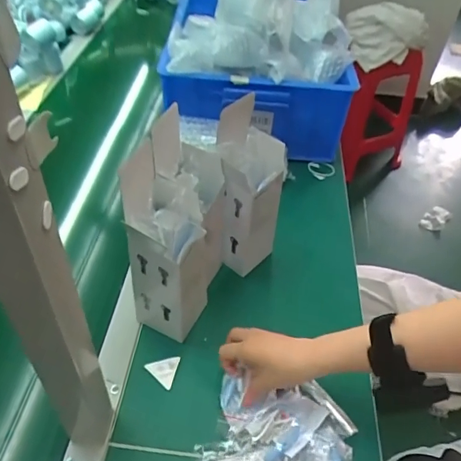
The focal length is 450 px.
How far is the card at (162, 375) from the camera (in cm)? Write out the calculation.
Edges: (144, 366), (178, 366)
Real size ≈ 4.2 cm
Size in pixels = 178 − 144 = 34 px
Depth = focal length × real size ÷ size in pixels = 450 × 4.2 ÷ 34 = 55.6 cm
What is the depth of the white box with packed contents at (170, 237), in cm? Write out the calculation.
Edges: (172, 103), (172, 338)
Real size ≈ 28.9 cm
Size in pixels = 338 − 103 = 235 px
Depth = focal length × real size ÷ size in pixels = 450 × 28.9 ÷ 235 = 55.3 cm
